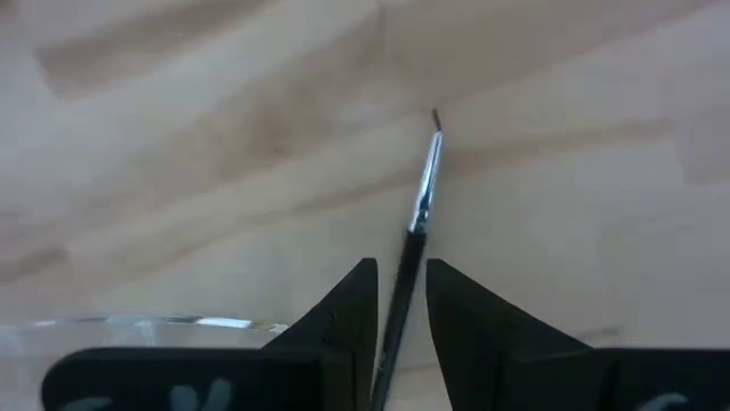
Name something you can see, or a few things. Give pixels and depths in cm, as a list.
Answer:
- thin brush (416,217): 11.5 cm

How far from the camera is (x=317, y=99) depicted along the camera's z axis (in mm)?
116

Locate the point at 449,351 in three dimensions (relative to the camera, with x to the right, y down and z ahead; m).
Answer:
(0.019, 0.032, 0.084)

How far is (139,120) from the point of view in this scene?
0.130 meters

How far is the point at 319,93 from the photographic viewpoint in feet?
0.378

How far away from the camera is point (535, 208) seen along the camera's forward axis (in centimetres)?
10.8

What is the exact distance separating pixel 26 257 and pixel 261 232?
4.27 inches

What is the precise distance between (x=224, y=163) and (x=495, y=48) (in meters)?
0.092

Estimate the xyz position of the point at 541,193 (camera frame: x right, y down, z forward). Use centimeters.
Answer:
(5.1, -0.4, 10.7)

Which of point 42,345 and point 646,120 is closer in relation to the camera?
point 646,120

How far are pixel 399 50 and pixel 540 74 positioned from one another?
0.039 meters

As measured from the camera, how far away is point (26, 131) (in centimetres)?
14.1

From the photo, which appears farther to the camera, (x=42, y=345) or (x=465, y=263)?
(x=42, y=345)

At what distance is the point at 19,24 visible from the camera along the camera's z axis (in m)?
0.133

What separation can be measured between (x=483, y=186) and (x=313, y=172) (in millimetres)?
53

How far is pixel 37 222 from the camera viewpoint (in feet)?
0.486

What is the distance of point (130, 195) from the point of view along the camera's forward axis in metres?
0.137

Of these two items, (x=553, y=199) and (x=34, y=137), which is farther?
(x=34, y=137)
